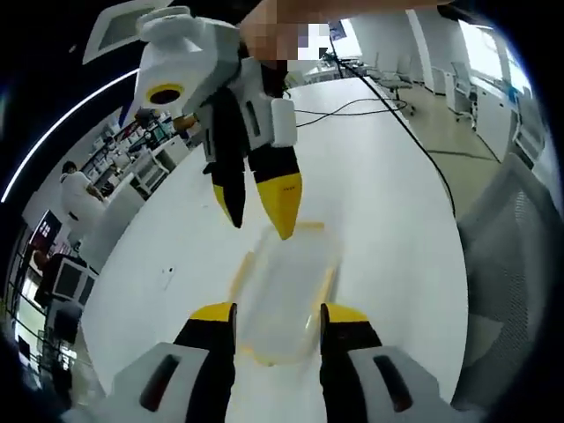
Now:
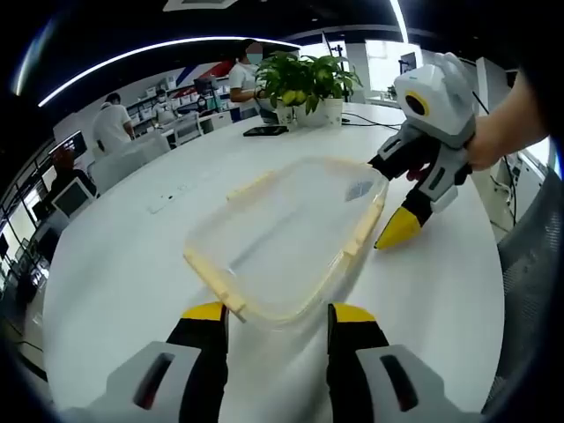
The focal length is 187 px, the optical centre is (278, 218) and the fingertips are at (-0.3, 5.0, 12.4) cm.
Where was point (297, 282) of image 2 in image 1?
[296, 322]
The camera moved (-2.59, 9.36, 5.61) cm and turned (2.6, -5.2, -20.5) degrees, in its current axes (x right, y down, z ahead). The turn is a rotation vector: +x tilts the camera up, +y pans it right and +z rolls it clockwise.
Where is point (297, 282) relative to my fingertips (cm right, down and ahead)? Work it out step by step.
In image 1: (296, 322)
Lens distortion: too large to triangulate
Estimated depth ≈ 15.0 cm
Right of the camera ≈ 1.6 cm
Down from the camera ≈ 5.4 cm
Offset = (right, down, depth) - fingertips = (1.6, 5.4, 15.0) - (-0.3, 5.0, 12.4) = (1.9, 0.4, 2.6) cm
If I closed now, would that point be between the fingertips? no
